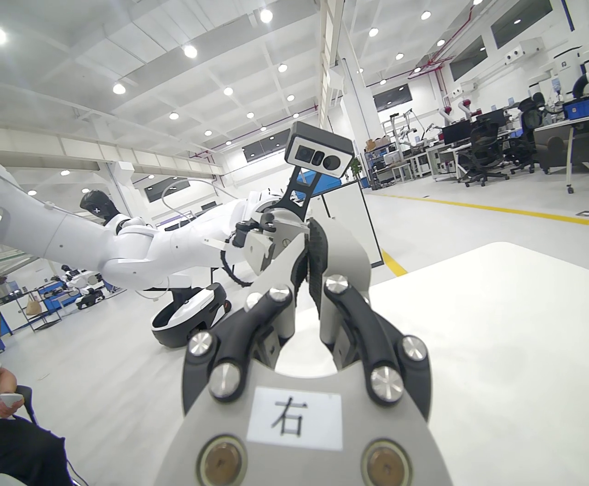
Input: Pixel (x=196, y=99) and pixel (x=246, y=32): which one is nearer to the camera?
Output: pixel (x=246, y=32)
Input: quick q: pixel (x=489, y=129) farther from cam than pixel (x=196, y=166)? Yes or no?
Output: no
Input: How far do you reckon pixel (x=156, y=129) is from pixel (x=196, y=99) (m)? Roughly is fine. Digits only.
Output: 1.4
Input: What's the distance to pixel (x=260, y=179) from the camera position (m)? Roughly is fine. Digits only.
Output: 6.7
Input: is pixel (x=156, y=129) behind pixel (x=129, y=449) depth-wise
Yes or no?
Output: yes
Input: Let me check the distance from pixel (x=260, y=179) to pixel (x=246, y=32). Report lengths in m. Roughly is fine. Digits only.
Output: 3.7
